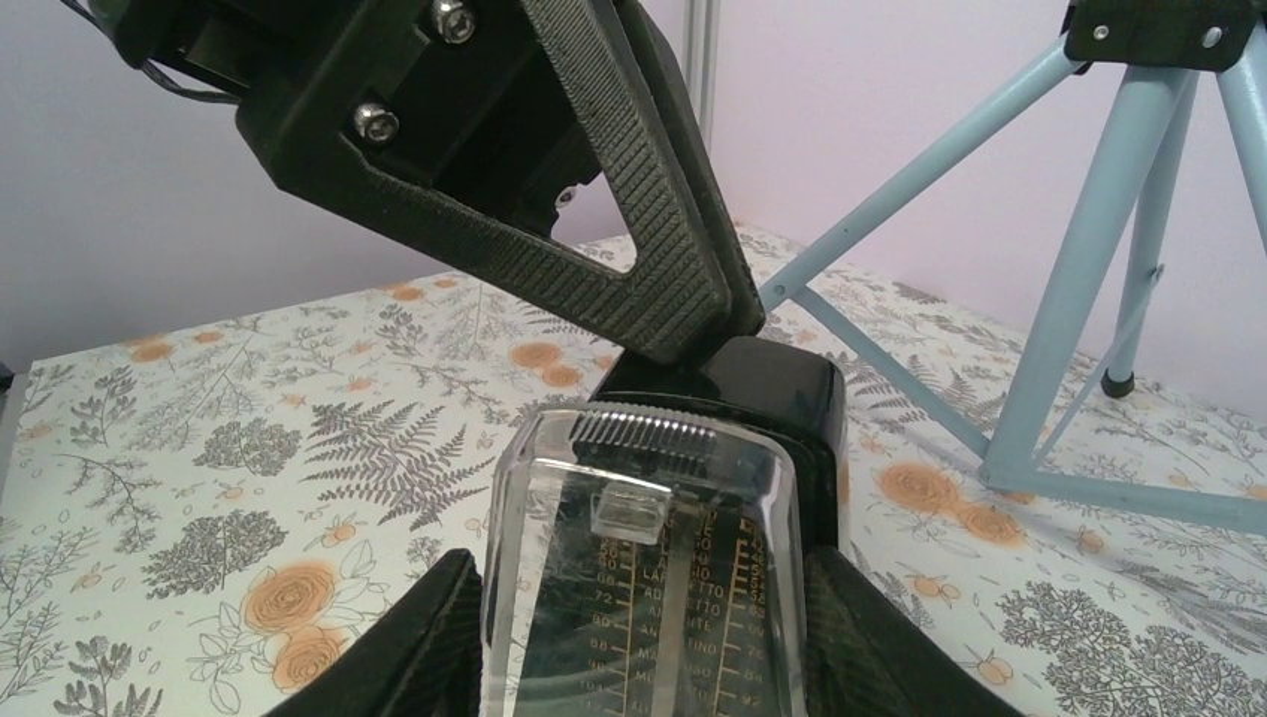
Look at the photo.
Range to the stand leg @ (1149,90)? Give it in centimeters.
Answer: ~22.6 cm
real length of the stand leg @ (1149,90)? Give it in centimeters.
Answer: ~17.7 cm
